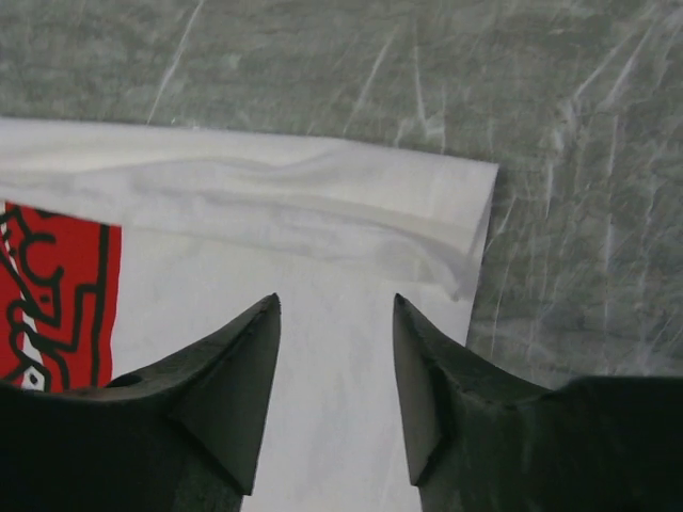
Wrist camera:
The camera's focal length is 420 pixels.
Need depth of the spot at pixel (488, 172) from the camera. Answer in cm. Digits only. 19
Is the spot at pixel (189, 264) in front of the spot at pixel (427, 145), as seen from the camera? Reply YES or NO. NO
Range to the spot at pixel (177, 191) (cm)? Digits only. 23
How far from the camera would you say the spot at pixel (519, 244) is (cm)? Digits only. 20
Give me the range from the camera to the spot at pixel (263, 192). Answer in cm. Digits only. 23
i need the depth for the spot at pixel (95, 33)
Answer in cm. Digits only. 26
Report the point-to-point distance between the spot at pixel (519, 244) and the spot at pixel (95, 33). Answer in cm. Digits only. 28
